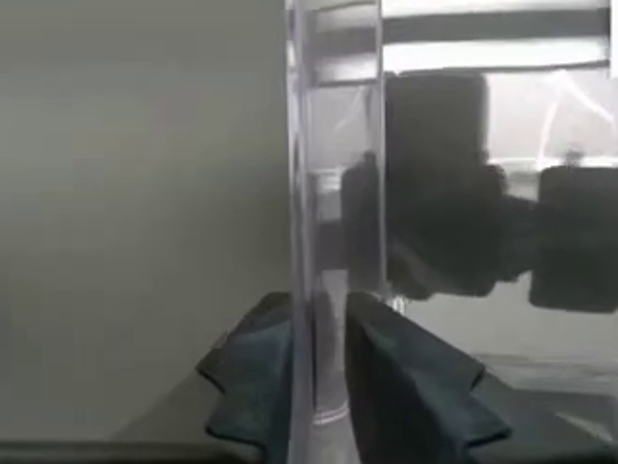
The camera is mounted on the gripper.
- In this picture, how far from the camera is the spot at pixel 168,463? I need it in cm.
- around 3.4 centimetres
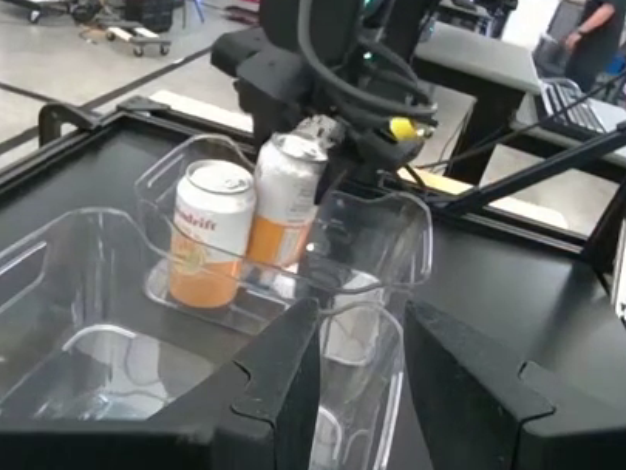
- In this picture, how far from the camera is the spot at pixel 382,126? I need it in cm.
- around 37.0 centimetres
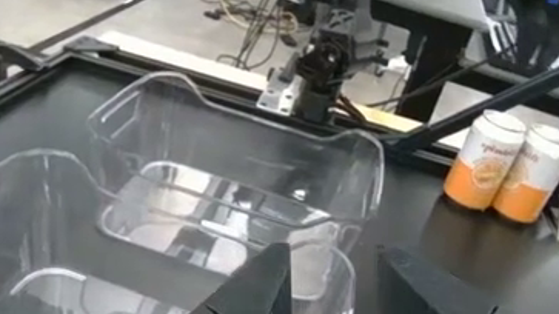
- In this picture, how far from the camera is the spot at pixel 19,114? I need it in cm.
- around 61.6 centimetres
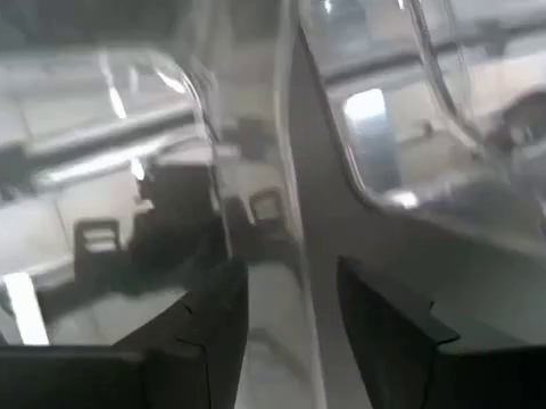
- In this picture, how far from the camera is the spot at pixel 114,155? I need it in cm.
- around 15.6 centimetres
